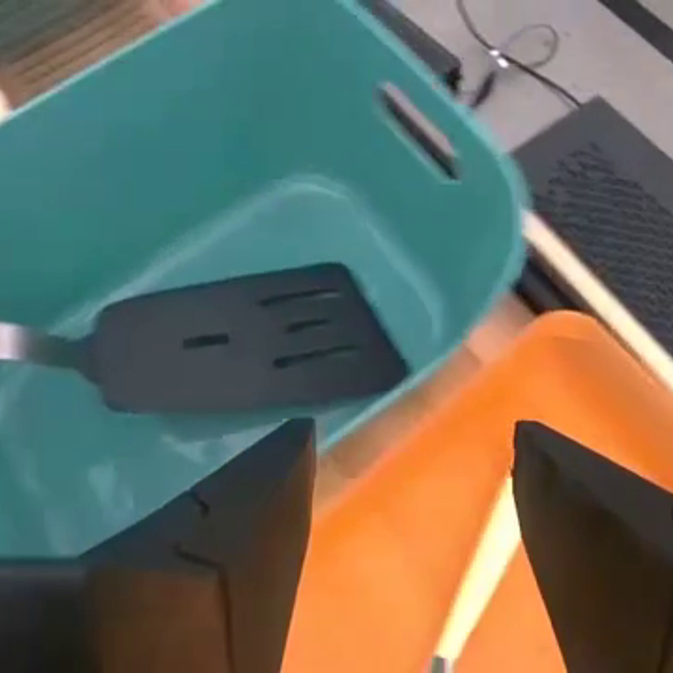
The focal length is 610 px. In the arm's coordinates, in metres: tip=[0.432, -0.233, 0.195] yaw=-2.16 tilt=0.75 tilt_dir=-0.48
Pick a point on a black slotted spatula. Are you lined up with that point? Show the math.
Black slotted spatula: at (242, 337)
Where the gripper would land, going straight down: (428, 534)
Error right in the picture ≈ -0.091 m
Error up in the picture ≈ 0.094 m
Picture right, in the arm's axes = (cos(yaw), sin(yaw)) = (cos(-2.16), sin(-2.16)) = (-0.556, -0.831)
Picture up, in the arm's axes = (-sin(yaw), cos(yaw)) = (0.831, -0.556)
Move = error right × picture right + error up × picture up = -0.091 × (-0.556, -0.831) + 0.094 × (0.831, -0.556) = (0.129, 0.023) m
Goal = tip + move = (0.432, -0.233) + (0.129, 0.023) = (0.561, -0.210) m
Distance to move = √(0.129² + 0.023²) = 0.131 m
Lined up (within 0.02 m)? 0.131 ≥ 0.02, so no
